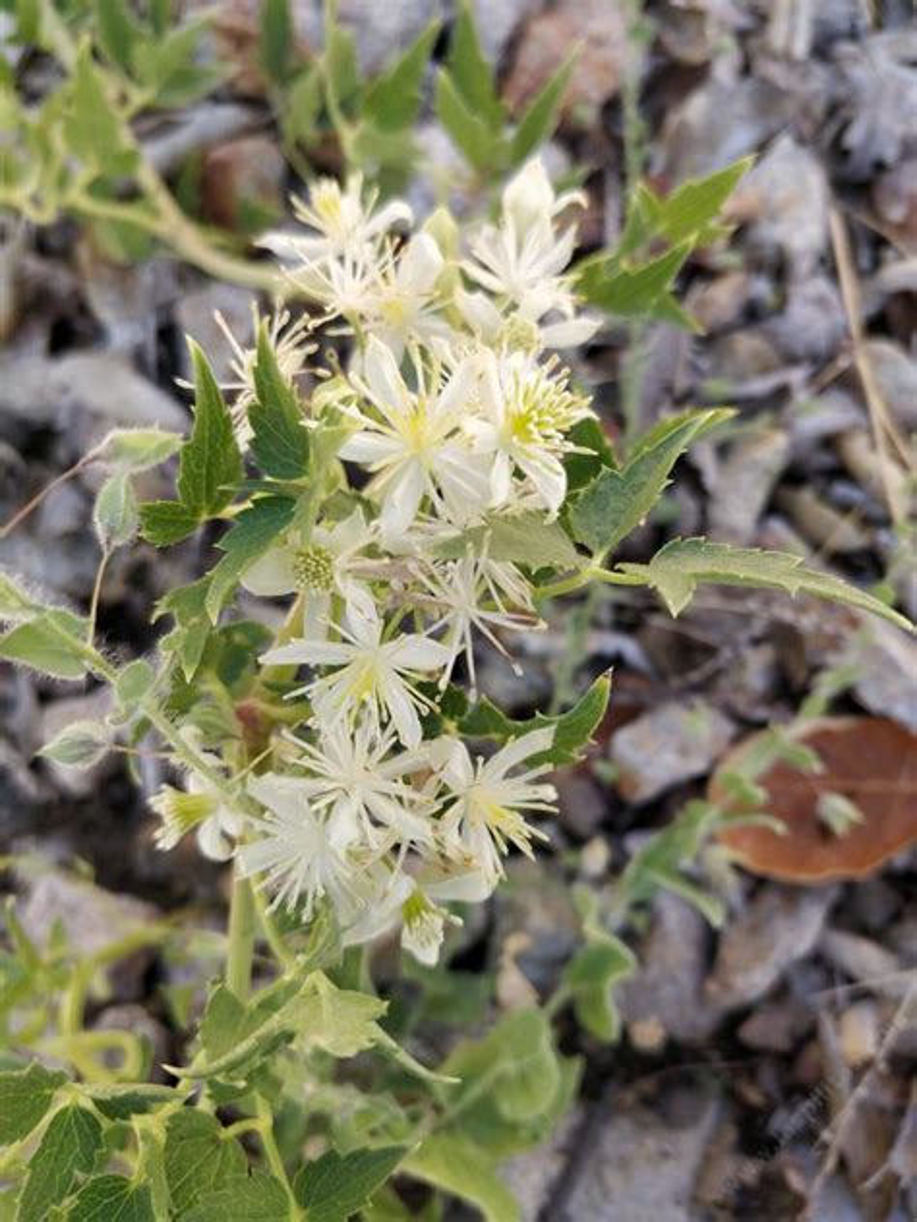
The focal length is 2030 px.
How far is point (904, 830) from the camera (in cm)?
36.4
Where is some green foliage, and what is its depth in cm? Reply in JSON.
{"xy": [635, 482], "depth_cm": 23.3}
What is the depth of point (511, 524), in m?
0.24
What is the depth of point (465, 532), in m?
0.24
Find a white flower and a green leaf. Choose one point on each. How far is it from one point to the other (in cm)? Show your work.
White flower: pixel (418, 441), depth ≈ 24.0 cm
Green leaf: pixel (207, 447), depth ≈ 23.6 cm
Offset in the image plane ≈ 2.4 cm
Depth offset = 24.0 - 23.6 = 0.4 cm
Straight-line distance = √(offset in the image plane² + depth offset²) = √(2.4² + 0.4²) = 2.4 cm
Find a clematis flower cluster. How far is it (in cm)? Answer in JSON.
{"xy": [405, 555], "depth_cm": 24.3}
